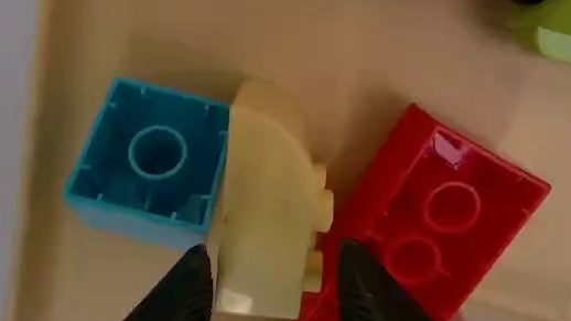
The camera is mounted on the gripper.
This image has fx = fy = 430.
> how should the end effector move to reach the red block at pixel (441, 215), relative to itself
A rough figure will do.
Right: 4 centimeters, up: 0 centimeters, forward: 1 centimeter
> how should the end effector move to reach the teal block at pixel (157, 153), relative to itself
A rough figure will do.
Left: 3 centimeters, up: 2 centimeters, forward: 2 centimeters
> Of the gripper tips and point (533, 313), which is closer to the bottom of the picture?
Point (533, 313)
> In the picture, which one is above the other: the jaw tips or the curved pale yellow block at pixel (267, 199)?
The curved pale yellow block at pixel (267, 199)
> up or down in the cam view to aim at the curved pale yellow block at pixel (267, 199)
Up
